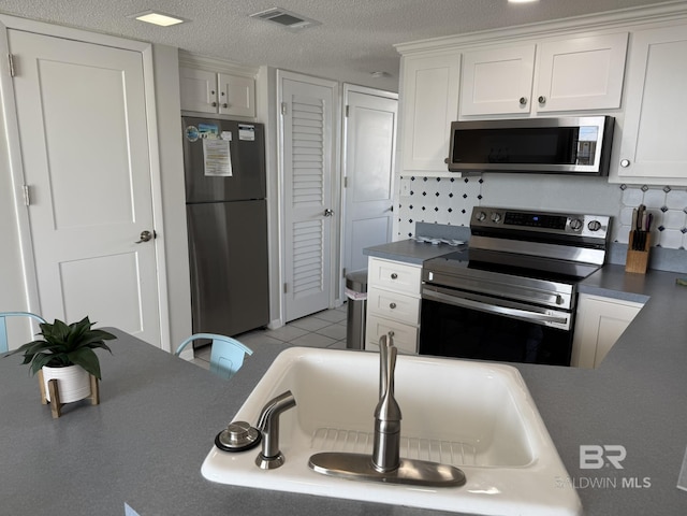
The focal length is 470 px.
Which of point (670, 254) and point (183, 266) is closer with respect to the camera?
point (670, 254)

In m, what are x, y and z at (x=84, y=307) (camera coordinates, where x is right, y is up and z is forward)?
(-1.57, -0.30, 2.84)

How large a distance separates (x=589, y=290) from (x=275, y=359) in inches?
63.1

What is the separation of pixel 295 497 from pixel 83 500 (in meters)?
0.38

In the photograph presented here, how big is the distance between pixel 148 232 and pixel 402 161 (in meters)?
1.73

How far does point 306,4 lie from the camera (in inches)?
85.9

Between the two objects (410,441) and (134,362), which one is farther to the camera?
(134,362)

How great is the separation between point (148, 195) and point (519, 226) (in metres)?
2.34

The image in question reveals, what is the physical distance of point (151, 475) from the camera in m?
0.85

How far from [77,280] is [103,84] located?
3.81ft

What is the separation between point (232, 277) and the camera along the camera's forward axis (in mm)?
3625

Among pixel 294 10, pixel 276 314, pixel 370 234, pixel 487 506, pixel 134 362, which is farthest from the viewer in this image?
pixel 370 234

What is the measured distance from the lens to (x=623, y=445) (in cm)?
93

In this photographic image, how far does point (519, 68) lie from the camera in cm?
258

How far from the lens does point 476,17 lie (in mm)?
2377

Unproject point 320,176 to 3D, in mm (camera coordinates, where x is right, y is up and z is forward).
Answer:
(-206, 724, 4203)

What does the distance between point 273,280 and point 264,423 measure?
3.16 metres

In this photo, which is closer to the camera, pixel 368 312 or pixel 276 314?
pixel 368 312

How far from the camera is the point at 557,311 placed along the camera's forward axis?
7.29ft

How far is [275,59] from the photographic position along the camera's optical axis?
3.41m

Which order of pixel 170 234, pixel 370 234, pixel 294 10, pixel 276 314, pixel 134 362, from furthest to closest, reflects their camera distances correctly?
1. pixel 370 234
2. pixel 276 314
3. pixel 170 234
4. pixel 294 10
5. pixel 134 362

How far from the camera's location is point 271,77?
3.64 m

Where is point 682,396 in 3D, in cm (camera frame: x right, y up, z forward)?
(82, -34, 115)
